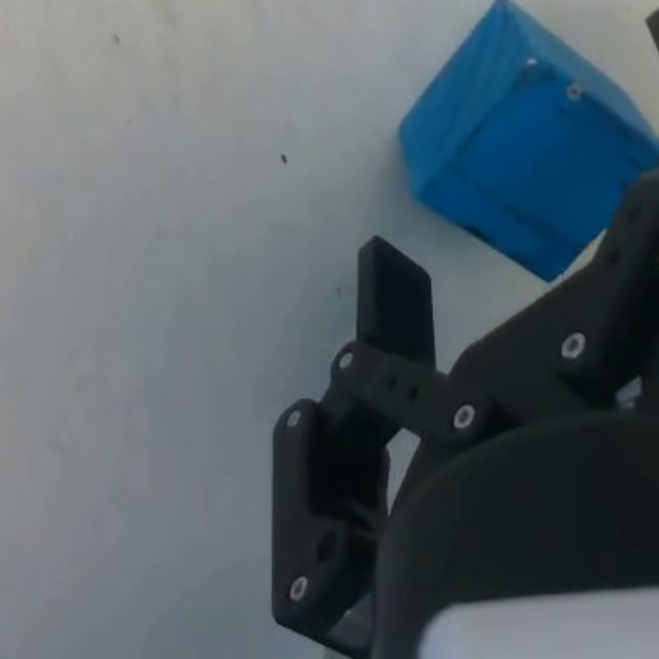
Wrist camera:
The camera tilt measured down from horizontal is 55°.
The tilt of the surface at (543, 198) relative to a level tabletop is 4°.
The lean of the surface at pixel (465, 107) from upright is 0°.
